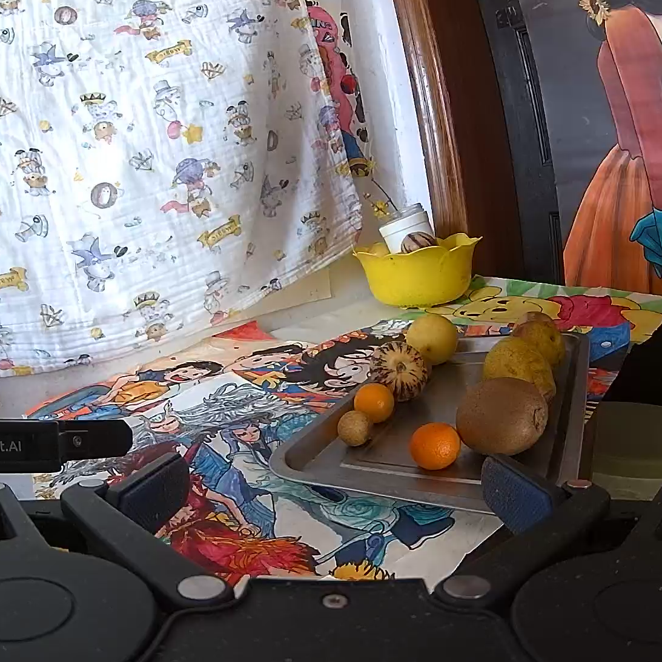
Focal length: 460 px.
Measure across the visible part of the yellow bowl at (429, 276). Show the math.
Actual size ≈ 16.8 cm
Opposite edges: (368, 282), (471, 265)
Size in the image = √((471 − 368)² + (282 − 265)²) = 104 px
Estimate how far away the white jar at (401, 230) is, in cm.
72.3
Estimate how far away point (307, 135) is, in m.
0.694
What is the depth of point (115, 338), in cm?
53.2
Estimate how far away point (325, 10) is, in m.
0.694
